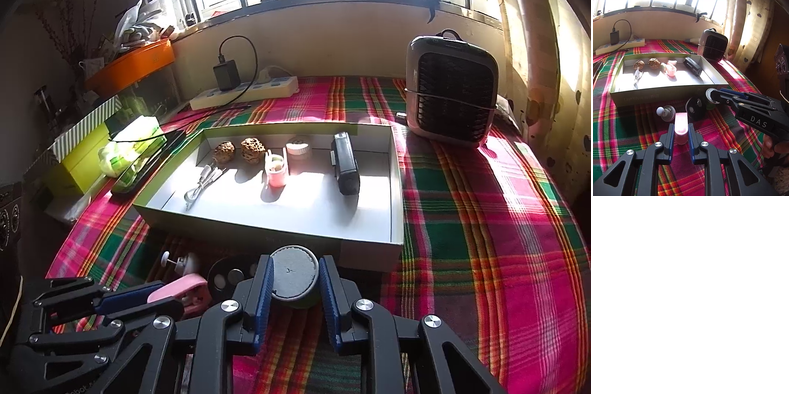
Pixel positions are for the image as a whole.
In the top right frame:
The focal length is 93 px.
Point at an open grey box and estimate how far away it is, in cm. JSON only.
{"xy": [666, 94], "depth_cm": 15.5}
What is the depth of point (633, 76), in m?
0.195
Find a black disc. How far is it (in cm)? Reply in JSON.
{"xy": [695, 108], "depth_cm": 15.5}
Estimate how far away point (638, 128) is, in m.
0.129
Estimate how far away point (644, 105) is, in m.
0.155
